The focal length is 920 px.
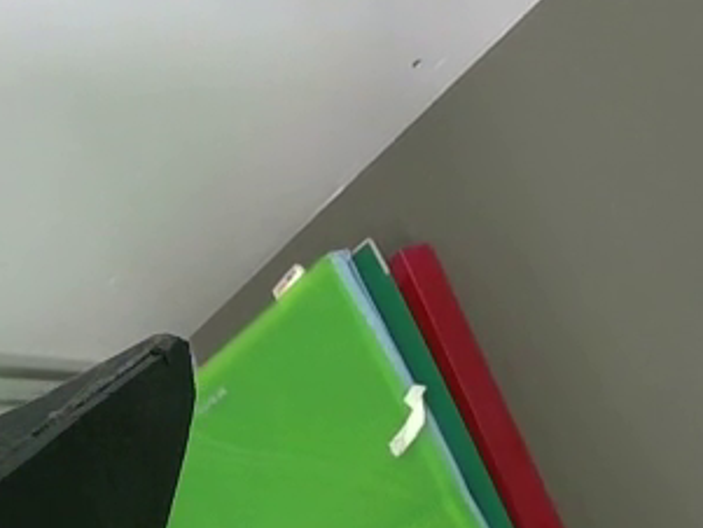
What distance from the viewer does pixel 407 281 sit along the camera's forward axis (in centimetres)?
55.4

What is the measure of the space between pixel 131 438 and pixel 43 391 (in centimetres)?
57.0

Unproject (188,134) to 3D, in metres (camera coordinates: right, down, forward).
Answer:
(-0.093, -0.075, 0.538)

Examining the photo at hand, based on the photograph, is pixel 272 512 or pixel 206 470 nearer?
pixel 272 512

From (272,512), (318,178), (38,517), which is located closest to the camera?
(38,517)

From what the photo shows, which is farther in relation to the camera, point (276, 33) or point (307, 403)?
point (307, 403)

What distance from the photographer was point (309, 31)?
50.4cm

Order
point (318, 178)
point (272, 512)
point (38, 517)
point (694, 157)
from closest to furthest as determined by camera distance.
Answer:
point (38, 517) → point (694, 157) → point (272, 512) → point (318, 178)

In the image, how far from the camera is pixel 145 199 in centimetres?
57.3

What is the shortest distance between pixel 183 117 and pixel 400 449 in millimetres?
221

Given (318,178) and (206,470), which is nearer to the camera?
(206,470)

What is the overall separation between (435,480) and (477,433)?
0.142 feet

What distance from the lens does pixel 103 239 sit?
588mm

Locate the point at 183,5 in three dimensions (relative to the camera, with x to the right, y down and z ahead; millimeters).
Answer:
(-83, -129, 462)

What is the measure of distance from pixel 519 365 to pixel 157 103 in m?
0.249

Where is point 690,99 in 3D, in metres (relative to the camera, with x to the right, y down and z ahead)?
(0.182, -0.088, 0.472)

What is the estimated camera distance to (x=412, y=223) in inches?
23.15

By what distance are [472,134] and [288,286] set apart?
0.486ft

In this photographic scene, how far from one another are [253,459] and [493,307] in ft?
0.551

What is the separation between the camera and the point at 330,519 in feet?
1.670

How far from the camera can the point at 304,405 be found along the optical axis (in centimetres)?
53.7

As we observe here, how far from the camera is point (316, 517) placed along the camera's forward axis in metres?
0.515

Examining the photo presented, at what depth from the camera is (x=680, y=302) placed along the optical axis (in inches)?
18.06
